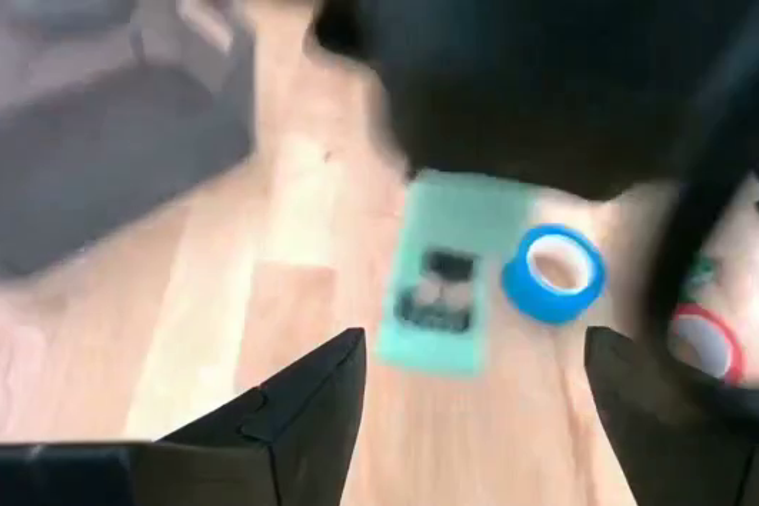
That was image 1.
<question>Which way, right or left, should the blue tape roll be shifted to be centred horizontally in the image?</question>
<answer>left</answer>
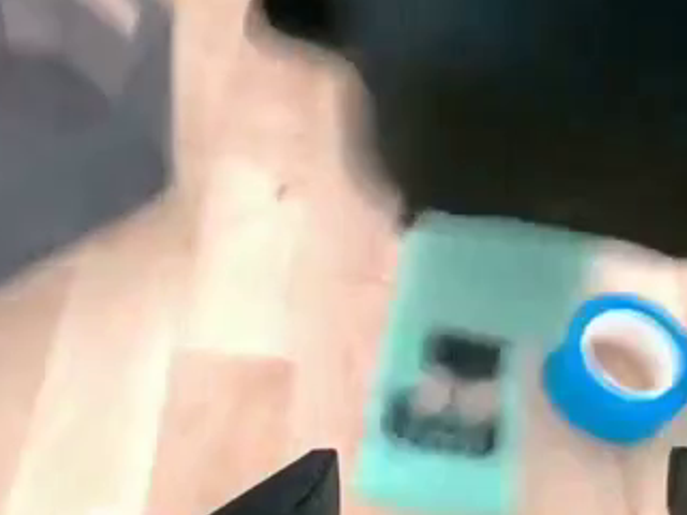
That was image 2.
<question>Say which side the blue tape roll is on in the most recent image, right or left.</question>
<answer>right</answer>
